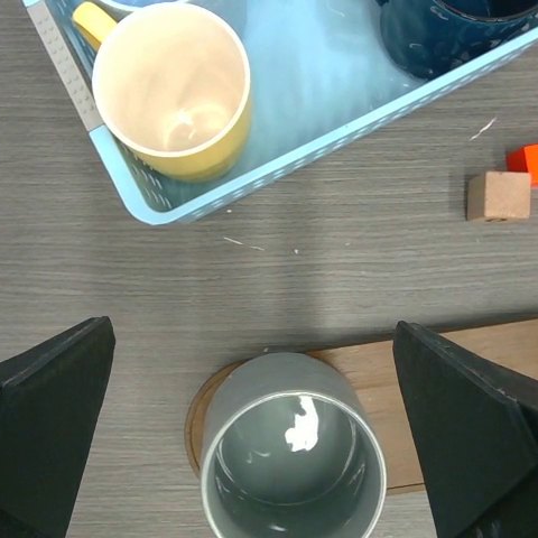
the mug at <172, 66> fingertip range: 19.7 cm
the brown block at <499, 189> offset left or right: 15.9 cm right
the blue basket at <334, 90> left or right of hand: right
